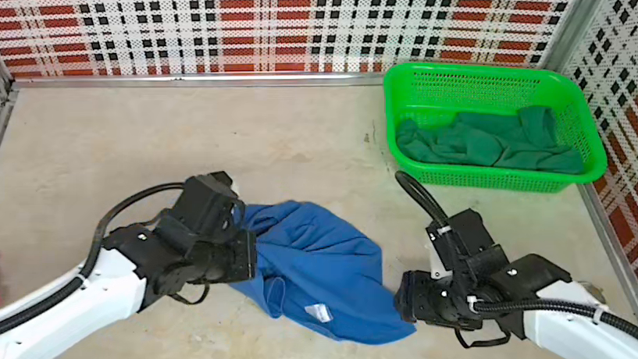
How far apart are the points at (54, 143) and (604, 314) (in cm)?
95.4
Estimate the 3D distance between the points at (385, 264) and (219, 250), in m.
0.374
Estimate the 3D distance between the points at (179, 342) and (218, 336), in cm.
6.0
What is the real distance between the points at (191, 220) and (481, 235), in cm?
34.1
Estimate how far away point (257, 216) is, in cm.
99.0
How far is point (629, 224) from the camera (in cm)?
100.8
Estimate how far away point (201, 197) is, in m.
0.637
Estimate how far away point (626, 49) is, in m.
1.012
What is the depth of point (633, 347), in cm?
49.7
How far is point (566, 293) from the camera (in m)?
0.571
